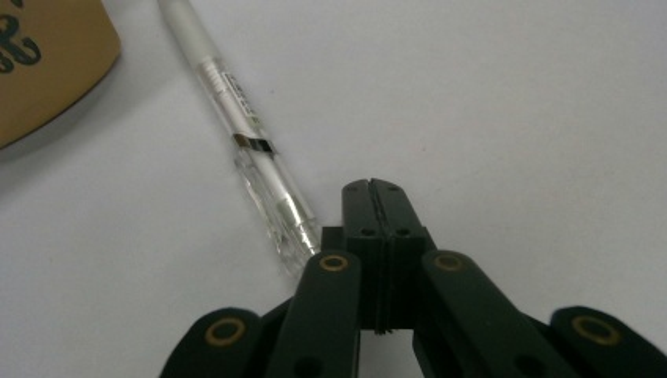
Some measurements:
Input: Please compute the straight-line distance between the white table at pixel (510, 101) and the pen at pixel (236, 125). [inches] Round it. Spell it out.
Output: Four inches.
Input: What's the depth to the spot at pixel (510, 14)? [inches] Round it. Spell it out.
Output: Six inches.
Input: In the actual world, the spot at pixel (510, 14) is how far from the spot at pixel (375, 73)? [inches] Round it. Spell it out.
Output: Three inches.
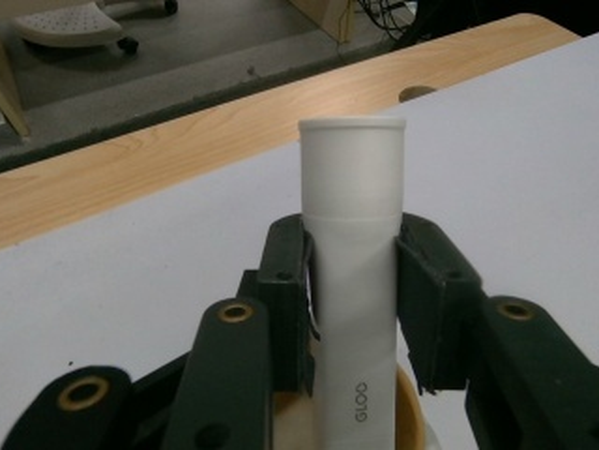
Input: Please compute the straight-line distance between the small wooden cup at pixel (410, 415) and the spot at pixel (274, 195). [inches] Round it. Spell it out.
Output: Seven inches.
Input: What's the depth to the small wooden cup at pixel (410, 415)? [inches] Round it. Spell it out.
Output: Five inches.
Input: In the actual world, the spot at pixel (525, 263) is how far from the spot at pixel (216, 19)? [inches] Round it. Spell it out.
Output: Seventy-one inches.
